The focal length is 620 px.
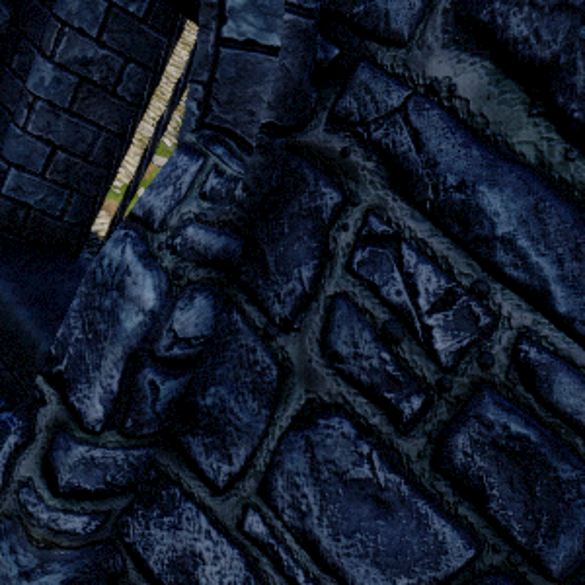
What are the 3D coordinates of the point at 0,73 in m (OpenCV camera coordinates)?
(-1.89, -1.39, 4.23)

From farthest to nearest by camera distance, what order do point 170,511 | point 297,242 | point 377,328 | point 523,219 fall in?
point 170,511 > point 297,242 > point 377,328 > point 523,219

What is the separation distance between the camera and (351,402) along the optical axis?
5.19ft

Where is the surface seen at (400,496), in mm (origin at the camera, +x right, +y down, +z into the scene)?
(268, 509, 1496)

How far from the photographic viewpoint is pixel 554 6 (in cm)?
136

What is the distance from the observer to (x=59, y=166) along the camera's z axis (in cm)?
417

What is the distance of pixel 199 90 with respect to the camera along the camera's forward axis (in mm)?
1788

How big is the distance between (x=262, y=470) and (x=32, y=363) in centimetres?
242

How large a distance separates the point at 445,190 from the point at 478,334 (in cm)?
34

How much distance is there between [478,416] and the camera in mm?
1401

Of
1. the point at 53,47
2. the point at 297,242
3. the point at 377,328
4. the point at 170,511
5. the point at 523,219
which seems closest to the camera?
the point at 523,219

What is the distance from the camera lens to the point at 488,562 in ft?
4.49

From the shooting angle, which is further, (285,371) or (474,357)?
(285,371)

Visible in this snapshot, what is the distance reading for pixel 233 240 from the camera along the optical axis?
1.76m

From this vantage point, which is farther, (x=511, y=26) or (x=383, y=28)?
(x=383, y=28)

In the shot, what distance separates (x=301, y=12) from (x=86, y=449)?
1328 millimetres

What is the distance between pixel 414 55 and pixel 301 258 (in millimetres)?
549

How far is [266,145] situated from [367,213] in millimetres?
340

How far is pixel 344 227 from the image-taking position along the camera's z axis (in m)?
1.62

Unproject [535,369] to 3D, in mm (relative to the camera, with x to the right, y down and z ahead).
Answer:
(524, 172, 1339)

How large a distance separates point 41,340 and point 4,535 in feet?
5.89

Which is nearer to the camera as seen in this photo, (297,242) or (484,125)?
(484,125)

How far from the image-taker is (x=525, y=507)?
1.33 metres
